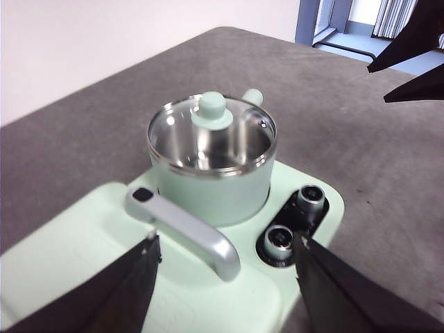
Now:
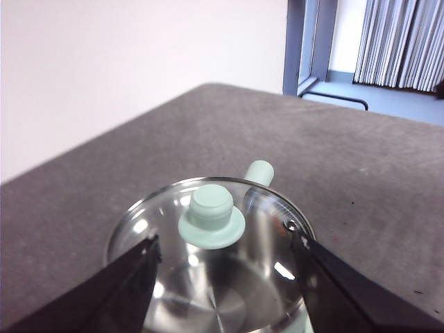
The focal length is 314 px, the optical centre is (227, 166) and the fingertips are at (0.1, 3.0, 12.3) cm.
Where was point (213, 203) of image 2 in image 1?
[213, 102]
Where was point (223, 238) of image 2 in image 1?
[218, 124]
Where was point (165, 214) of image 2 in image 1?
[184, 117]
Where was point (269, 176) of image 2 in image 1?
[259, 101]
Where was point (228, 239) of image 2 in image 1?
[221, 125]
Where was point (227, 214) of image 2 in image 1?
[221, 110]
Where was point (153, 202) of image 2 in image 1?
[178, 107]
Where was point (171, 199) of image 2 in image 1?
[188, 107]
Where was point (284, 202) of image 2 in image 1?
[261, 111]
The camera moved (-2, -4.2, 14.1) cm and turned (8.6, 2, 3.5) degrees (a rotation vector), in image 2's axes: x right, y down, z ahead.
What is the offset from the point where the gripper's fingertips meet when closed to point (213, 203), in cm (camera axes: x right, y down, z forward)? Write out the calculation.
Same point in image 1: (213, 102)
Lens distortion: small
With the camera's turn undone = (213, 102) rotated by (-8.6, -2, -3.5) degrees = (200, 151)
Disparity in y = 151 − 203 = -52 px
Pixels from centre = 151 − 166 = -15 px
Depth = (focal length × move down − pixels from centre × move ahead) / disparity = (314 × (-4.2) − (-15) × 14.1) / (-52) = (-1318.8 − (-211.5)) / (-52) = -1107.3 / (-52) = 21.3 cm
Right of the camera = (x − centre x) × depth / focal length = (213 − 227) × 21.3 / 314 = -0.9 cm
Down from the camera = (y − centre y) × depth / focal length = (203 − 166) × 21.3 / 314 = 2.5 cm
From the fingertips = (right, down, depth) − fingertips = (-0.9, 2.5, 21.3) − (0.1, 3.0, 12.3) = (-1.0, -0.5, 9.0) cm
Is that point where the fingertips would close? no
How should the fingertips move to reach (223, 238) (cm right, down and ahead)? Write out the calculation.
Same point in image 1: (218, 124)
Lens distortion: small
With the camera's turn undone = (218, 124) rotated by (-8.6, -2, -3.5) degrees = (206, 172)
Disparity in y = 172 − 238 = -66 px
Pixels from centre = 172 − 166 = 6 px
Depth = (focal length × move down − pixels from centre × move ahead) / disparity = (314 × (-4.2) − 6 × 14.1) / (-66) = (-1318.8 − 84.6) / (-66) = -1403.4 / (-66) = 21.3 cm
Right of the camera = (x − centre x) × depth / focal length = (223 − 227) × 21.3 / 314 = -0.3 cm
Down from the camera = (y − centre y) × depth / focal length = (238 − 166) × 21.3 / 314 = 4.9 cm
From the fingertips = (right, down, depth) − fingertips = (-0.3, 4.9, 21.3) − (0.1, 3.0, 12.3) = (-0.4, 1.9, 9.0) cm
Is that point where the fingertips would close? no
